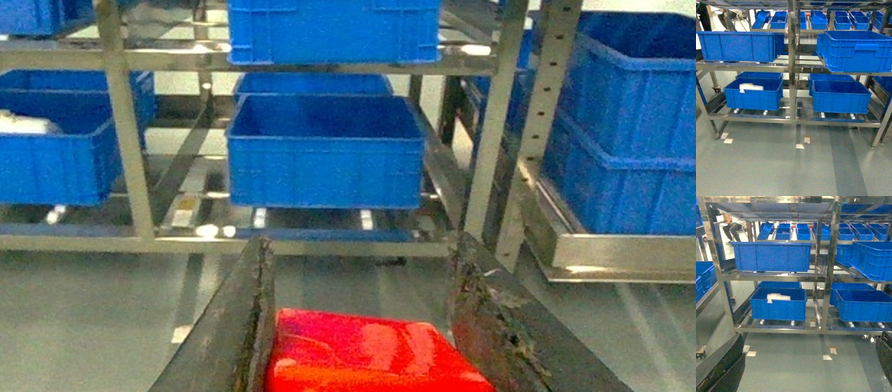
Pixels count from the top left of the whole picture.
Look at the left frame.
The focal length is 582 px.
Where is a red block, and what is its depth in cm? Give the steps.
Location: (374, 386)
Opposite edges: (266, 380), (487, 380)
Size in the image = 487 − 266 = 221 px
True size ≈ 2.7 cm
Depth = focal length × true size / size in the image = 582 × 2.7 / 221 = 7.1 cm
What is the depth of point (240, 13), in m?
0.84
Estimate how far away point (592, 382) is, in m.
0.07
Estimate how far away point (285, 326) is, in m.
0.07
